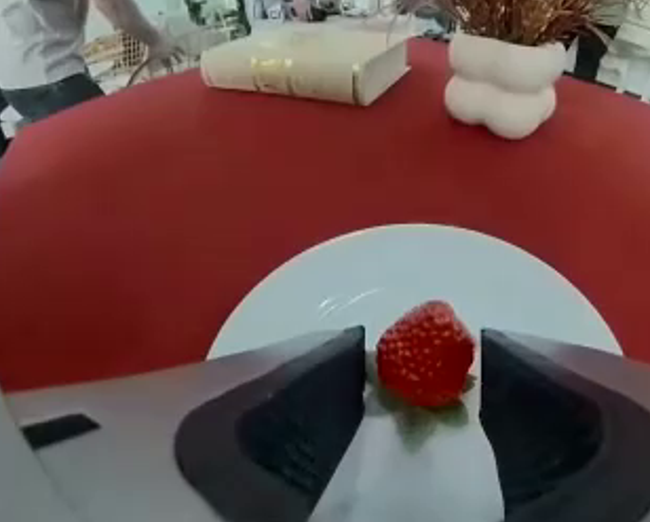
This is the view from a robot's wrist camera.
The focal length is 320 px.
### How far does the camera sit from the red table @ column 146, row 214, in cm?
20.7

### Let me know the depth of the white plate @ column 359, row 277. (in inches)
5.4

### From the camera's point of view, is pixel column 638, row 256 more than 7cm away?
yes

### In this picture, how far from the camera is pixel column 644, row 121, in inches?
8.1

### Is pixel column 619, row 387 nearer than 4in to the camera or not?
yes

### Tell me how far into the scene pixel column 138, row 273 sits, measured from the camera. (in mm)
172

